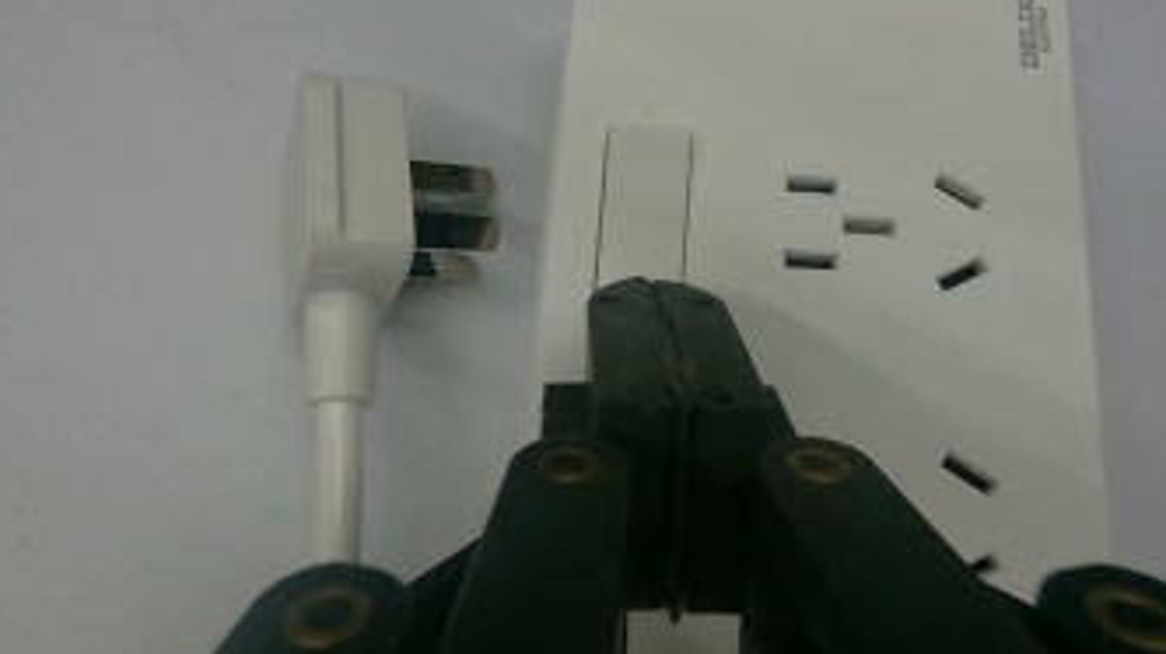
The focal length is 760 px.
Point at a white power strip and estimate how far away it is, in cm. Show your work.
Position in the image: (817, 159)
Opposite edges: (542, 266), (1088, 289)
Apparent size = sqrt((1088 - 542)^2 + (289 - 266)^2) = 546 px
True size: about 8.3 cm
Distance = focal length * true size / apparent size = 760 * 8.3 / 546 = 11.6 cm
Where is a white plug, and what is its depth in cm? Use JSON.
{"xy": [351, 176], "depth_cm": 11.4}
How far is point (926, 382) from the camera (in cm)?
11.1
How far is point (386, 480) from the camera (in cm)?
13.6
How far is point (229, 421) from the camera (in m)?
0.14
